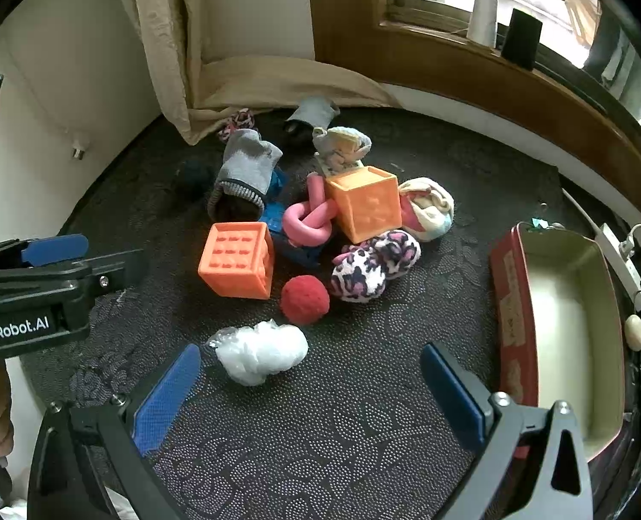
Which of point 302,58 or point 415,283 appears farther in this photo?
point 302,58

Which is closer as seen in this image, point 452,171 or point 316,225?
point 316,225

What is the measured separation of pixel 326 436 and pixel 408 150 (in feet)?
1.194

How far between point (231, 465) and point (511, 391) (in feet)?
0.814

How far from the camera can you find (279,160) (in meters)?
0.340

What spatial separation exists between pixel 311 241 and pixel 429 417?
18.4cm

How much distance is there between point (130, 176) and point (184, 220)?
208 mm

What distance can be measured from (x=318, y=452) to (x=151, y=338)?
0.643 ft

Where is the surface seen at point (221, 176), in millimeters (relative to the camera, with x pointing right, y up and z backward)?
(-95, 81, -231)

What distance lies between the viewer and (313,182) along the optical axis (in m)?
0.242

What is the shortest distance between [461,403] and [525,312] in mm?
159

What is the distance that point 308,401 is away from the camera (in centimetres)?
19.2

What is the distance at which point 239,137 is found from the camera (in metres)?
0.234

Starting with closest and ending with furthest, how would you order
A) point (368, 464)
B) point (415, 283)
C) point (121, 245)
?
point (368, 464)
point (415, 283)
point (121, 245)

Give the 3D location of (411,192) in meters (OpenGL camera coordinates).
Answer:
(0.091, 0.068, -0.245)

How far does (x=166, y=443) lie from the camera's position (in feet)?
0.544

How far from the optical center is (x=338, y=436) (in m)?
0.176

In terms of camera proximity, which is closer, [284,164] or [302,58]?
[284,164]

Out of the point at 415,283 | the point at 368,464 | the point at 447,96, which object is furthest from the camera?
the point at 447,96

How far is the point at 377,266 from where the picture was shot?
21.4cm

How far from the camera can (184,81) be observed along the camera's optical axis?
318 millimetres

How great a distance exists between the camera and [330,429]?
7.06 inches

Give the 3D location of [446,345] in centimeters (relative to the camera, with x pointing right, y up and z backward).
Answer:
(11.5, -7.6, -20.9)
